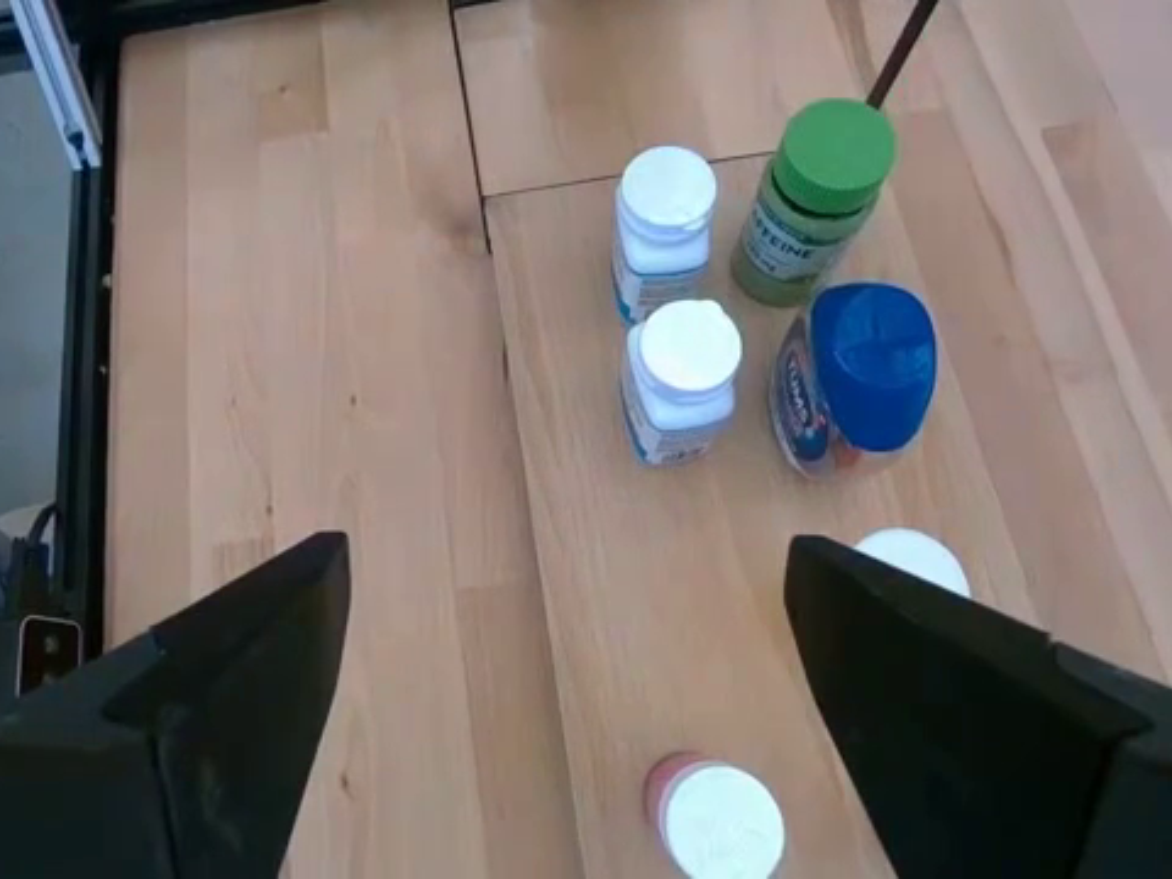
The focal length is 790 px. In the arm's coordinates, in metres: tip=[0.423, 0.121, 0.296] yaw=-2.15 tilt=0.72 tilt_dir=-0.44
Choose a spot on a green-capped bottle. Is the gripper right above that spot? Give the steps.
Green-capped bottle: pixel (831, 162)
Spot straight below the gripper: (581, 681)
Offset right in the image ≈ 0.107 m
Offset up in the image ≈ 0.193 m
Image right, in the arm's axes = (cos(yaw), sin(yaw)) = (cos(-2.15), sin(-2.15)) = (-0.547, -0.837)
Image up, in the arm's axes = (-sin(yaw), cos(yaw)) = (0.837, -0.547)
Move = offset right × image right + offset up × image up = 0.107 × (-0.547, -0.837) + 0.193 × (0.837, -0.547) = (0.103, -0.195) m
Target = tip + move = (0.423, 0.121) + (0.103, -0.195) = (0.526, -0.074) m
Distance to move = √(0.103² + (-0.195)²) = 0.221 m
Lined up (within 0.02 m)? 0.221 ≥ 0.02, so no
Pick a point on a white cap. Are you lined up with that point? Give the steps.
White cap: pixel (924, 553)
Spot straight below the gripper: (581, 681)
Offset right in the image ≈ 0.129 m
Offset up in the image ≈ 0.042 m
Image right, in the arm's axes = (cos(yaw), sin(yaw)) = (cos(-2.15), sin(-2.15)) = (-0.547, -0.837)
Image up, in the arm's axes = (-sin(yaw), cos(yaw)) = (0.837, -0.547)
Move = offset right × image right + offset up × image up = 0.129 × (-0.547, -0.837) + 0.042 × (0.837, -0.547) = (-0.035, -0.131) m
Target = tip + move = (0.423, 0.121) + (-0.035, -0.131) = (0.388, -0.010) m
Distance to move = √((-0.035)² + (-0.131)²) = 0.136 m
Lined up (within 0.02 m)? 0.136 ≥ 0.02, so no
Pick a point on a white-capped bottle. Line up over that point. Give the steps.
White-capped bottle: pixel (665, 196)
Spot straight below the gripper: (581, 681)
Offset right in the image ≈ 0.042 m
Offset up in the image ≈ 0.189 m
Image right, in the arm's axes = (cos(yaw), sin(yaw)) = (cos(-2.15), sin(-2.15)) = (-0.547, -0.837)
Image up, in the arm's axes = (-sin(yaw), cos(yaw)) = (0.837, -0.547)
Move = offset right × image right + offset up × image up = 0.042 × (-0.547, -0.837) + 0.189 × (0.837, -0.547) = (0.135, -0.139) m
Target = tip + move = (0.423, 0.121) + (0.135, -0.139) = (0.558, -0.018) m
Distance to move = √(0.135² + (-0.139)²) = 0.194 m
Lined up before the move (within 0.02 m)? 0.194 ≥ 0.02, so no
